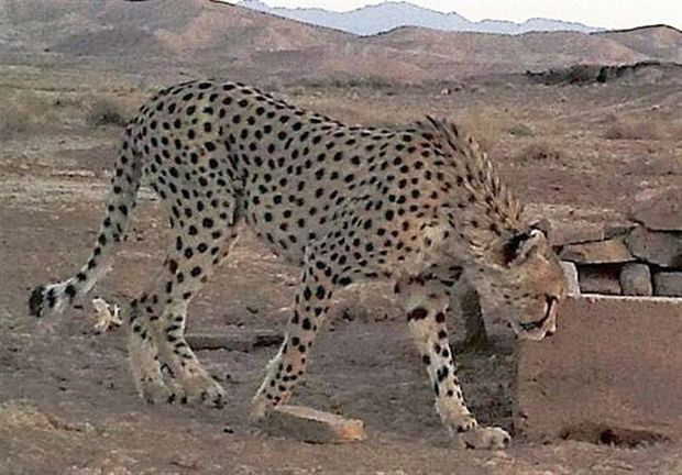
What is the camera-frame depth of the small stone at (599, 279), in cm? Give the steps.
Opposite edges: (578, 279), (619, 279)
Physical span parallel to the image plane ≈ 21.9 cm
Span in pixels = 619 − 578 = 41 px
Focal length ≈ 3080 px
Depth = focal length × physical span ÷ span in pixels = 3080 × 21.9 ÷ 41 = 1645.2 cm
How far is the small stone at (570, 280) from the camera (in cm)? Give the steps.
Opposite edges: (567, 261), (575, 297)
Physical span parallel to the image plane ≈ 16.9 cm
Span in pixels = √((575 − 567)² + (297 − 261)²) = 37 px
Depth = focal length × physical span ÷ span in pixels = 3080 × 16.9 ÷ 37 = 1406.8 cm
